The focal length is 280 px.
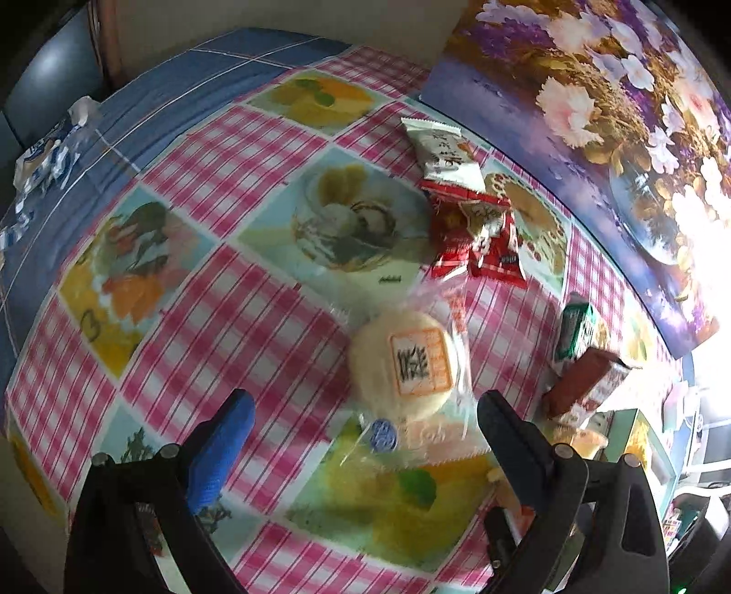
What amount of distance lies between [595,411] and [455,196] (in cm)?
19.7

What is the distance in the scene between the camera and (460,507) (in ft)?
0.473

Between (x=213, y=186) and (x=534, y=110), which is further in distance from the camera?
(x=534, y=110)

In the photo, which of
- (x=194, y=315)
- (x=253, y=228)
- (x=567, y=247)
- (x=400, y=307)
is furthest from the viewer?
(x=567, y=247)

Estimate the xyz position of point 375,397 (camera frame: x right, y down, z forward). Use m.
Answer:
(0.005, 0.038, 0.122)

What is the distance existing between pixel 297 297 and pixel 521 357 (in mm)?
164

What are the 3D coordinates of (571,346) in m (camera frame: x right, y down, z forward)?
(0.156, 0.025, 0.167)

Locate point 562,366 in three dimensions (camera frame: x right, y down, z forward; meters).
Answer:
(0.147, 0.039, 0.168)

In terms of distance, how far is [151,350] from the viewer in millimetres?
136

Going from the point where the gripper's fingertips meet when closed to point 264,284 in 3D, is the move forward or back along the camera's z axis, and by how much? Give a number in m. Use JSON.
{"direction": "forward", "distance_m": 0.032}

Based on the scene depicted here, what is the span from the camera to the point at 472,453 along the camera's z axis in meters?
0.128

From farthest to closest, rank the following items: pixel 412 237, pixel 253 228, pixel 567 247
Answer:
pixel 567 247 → pixel 412 237 → pixel 253 228

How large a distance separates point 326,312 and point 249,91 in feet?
0.890

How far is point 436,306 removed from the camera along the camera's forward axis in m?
0.130

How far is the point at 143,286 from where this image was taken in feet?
0.475

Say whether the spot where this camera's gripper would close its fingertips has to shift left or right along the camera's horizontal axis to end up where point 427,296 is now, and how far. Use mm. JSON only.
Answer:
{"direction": "right", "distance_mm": 30}

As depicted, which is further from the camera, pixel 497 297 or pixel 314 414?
pixel 497 297

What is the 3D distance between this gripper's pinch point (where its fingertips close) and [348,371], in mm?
29

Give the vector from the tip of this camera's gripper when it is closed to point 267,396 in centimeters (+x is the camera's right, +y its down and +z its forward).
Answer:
(-5.3, 1.2, 1.4)

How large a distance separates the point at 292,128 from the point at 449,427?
10.17 inches

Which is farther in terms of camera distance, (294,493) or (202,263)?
(202,263)

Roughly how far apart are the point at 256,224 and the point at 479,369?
7.05 inches

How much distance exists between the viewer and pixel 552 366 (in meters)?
0.184

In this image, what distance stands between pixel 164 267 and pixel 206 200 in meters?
0.059

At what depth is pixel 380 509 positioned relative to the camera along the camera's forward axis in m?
0.137

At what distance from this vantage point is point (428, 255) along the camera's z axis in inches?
7.54

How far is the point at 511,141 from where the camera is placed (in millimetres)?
240
